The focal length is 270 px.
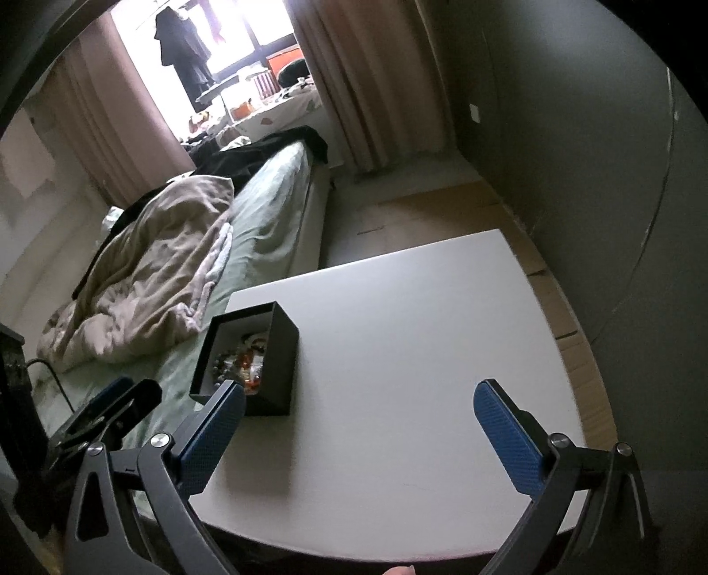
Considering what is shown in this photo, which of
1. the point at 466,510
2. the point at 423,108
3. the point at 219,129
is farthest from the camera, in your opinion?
the point at 219,129

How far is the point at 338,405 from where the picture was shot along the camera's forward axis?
0.263m

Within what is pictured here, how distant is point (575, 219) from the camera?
53.5 centimetres

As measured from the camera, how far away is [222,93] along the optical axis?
1255 millimetres

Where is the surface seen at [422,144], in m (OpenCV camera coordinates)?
(0.389, -0.963, 1.413)

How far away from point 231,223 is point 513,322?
0.716m

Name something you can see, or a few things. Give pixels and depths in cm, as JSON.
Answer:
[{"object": "box", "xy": [276, 353], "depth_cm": 27.8}]

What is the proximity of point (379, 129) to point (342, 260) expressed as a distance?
2.853ft

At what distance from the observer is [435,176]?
1353 mm

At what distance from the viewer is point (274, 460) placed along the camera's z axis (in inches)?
9.41

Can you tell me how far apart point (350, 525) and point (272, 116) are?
1.857 meters

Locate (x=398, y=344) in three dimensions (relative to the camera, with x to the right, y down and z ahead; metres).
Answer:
(0.043, 0.043, 0.285)

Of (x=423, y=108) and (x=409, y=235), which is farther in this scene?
(x=423, y=108)

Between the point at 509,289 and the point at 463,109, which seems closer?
the point at 509,289

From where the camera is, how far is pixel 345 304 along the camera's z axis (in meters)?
0.346

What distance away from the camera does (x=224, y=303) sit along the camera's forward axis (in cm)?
46.2

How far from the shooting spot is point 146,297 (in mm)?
438

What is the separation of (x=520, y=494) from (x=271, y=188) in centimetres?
91.0
